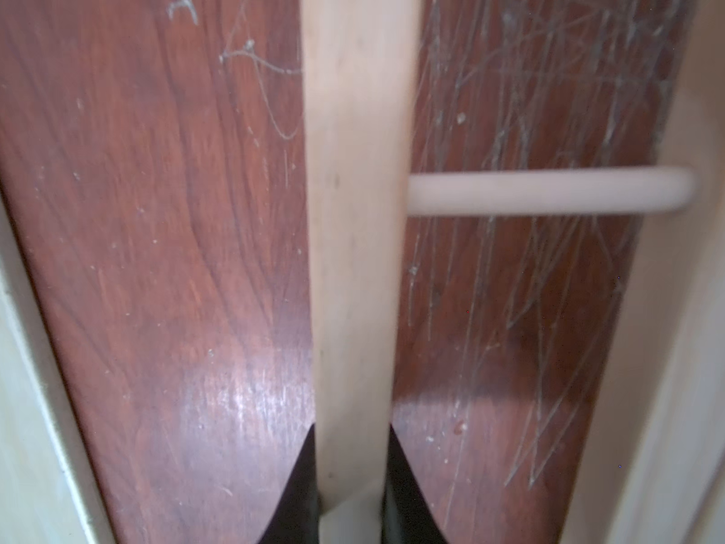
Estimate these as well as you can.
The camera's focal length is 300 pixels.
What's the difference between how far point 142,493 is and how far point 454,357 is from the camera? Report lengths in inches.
1.2 inches.
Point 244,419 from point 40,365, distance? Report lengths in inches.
3.2 inches.
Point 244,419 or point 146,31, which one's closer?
Point 146,31.
